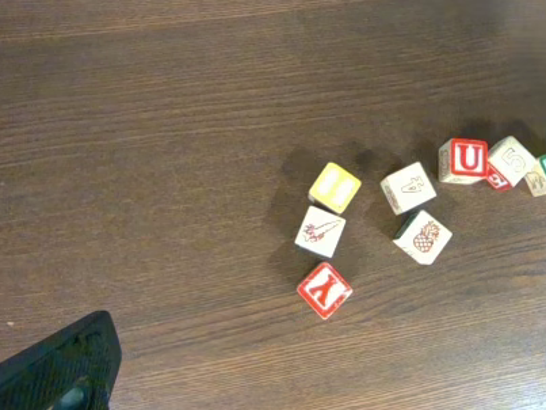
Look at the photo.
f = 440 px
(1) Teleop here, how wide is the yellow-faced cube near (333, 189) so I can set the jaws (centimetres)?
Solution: 3.0 centimetres
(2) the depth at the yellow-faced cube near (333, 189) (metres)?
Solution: 0.337 metres
